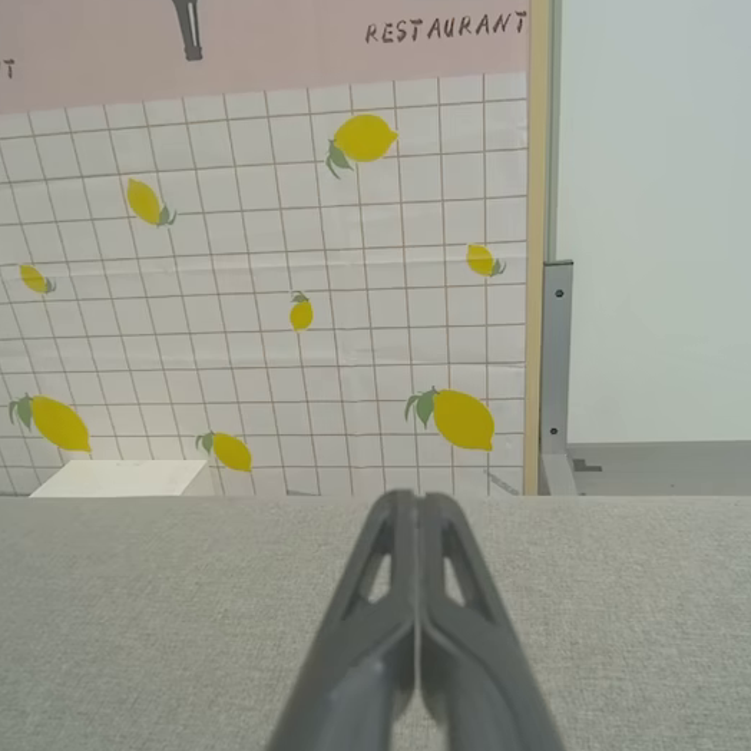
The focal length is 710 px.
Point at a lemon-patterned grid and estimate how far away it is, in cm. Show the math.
Position in the image: (6, 285)
Edges: (75, 108), (91, 456)
Span in pixels = √((91 − 75)² + (456 − 108)²) = 348 px
Actual span ≈ 46.9 cm
Distance = focal length × actual span ÷ span in pixels = 710 × 46.9 ÷ 348 = 95.7 cm
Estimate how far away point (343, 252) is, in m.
0.867
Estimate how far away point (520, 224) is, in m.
0.826
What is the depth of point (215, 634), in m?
0.336
